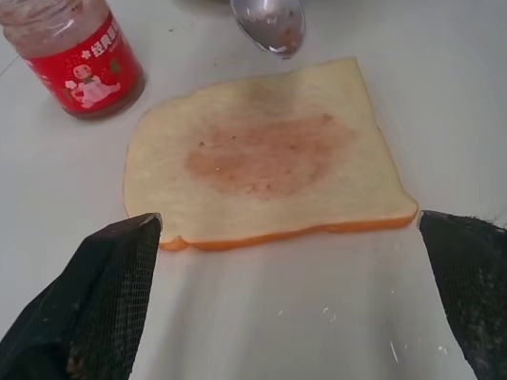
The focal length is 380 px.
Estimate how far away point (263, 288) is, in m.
0.161
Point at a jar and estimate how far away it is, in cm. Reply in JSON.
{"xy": [55, 17], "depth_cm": 18.9}
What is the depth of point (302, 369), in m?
0.140
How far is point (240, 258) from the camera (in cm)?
17.0
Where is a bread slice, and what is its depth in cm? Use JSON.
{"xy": [252, 161], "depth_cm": 18.7}
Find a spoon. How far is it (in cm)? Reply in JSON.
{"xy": [266, 9], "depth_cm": 16.0}
